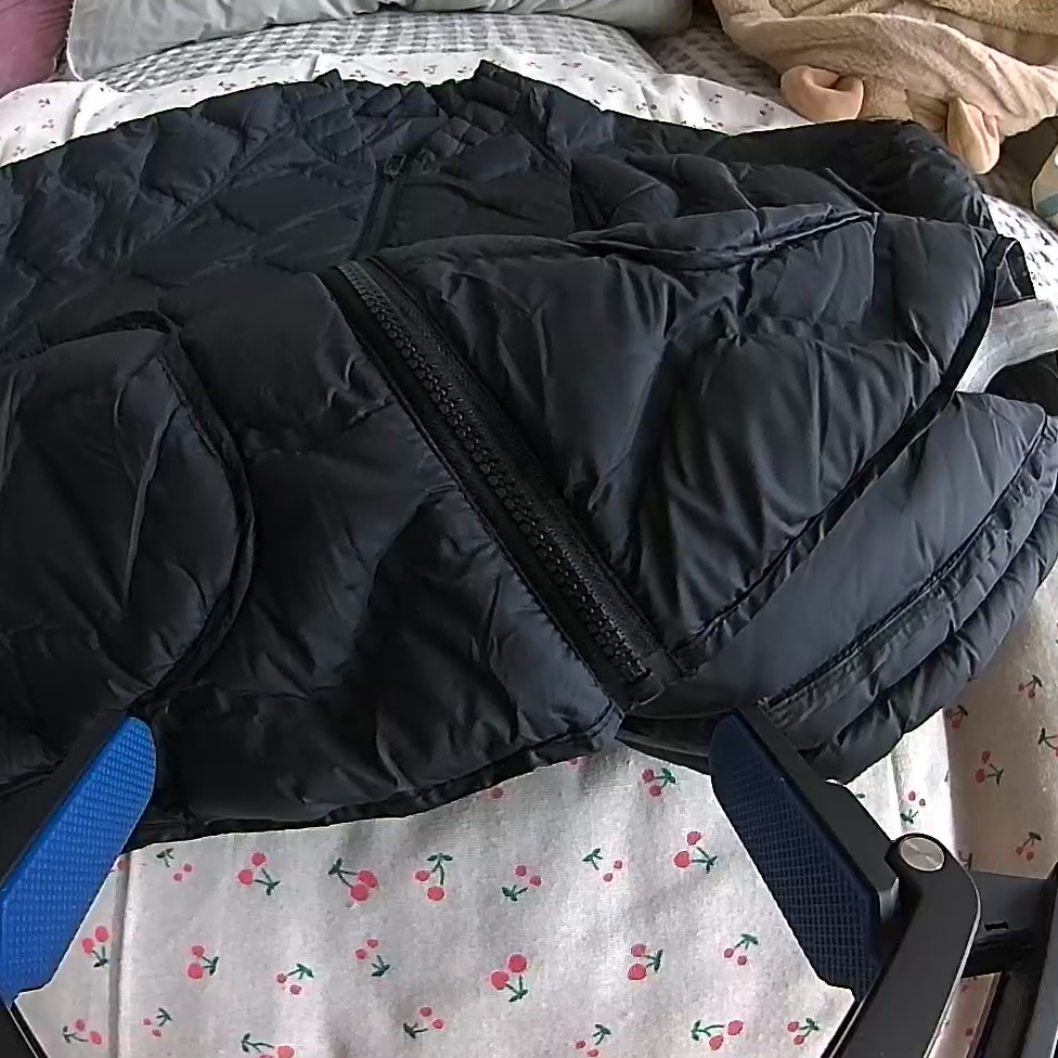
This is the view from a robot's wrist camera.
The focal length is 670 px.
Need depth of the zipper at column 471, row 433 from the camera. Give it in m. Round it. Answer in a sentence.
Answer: The zipper at column 471, row 433 is at a depth of 0.15 metres.
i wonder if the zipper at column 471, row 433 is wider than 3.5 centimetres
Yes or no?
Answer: no
